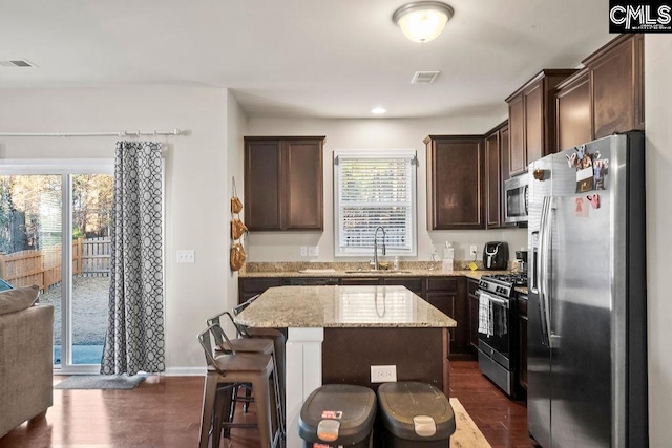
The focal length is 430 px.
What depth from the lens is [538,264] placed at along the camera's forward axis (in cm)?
259

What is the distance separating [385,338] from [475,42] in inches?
92.7

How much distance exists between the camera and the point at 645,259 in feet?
6.58

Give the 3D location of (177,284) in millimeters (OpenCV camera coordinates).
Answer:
(-1517, 585, 4141)

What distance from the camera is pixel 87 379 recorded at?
401 centimetres

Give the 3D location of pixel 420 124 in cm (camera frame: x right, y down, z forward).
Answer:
(104, -123, 533)

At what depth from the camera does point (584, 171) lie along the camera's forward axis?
7.25 feet

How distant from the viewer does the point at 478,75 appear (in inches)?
153

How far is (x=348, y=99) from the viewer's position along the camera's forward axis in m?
4.53

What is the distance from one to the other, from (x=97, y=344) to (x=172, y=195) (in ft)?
5.46

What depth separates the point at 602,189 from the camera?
208cm

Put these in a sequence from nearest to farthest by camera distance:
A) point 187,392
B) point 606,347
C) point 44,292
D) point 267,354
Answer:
point 606,347
point 267,354
point 187,392
point 44,292

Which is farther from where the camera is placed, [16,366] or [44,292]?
[44,292]

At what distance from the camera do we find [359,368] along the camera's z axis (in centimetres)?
206

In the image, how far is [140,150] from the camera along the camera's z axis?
159 inches

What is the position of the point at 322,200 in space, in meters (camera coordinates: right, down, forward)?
(-0.15, -0.27, 5.05)

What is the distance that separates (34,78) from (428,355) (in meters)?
4.14

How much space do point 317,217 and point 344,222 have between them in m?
0.46

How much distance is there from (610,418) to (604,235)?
0.85 m

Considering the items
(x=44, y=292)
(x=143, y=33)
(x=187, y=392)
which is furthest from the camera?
(x=44, y=292)

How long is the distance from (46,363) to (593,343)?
3.59m

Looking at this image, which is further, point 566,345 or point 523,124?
point 523,124

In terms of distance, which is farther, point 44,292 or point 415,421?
point 44,292
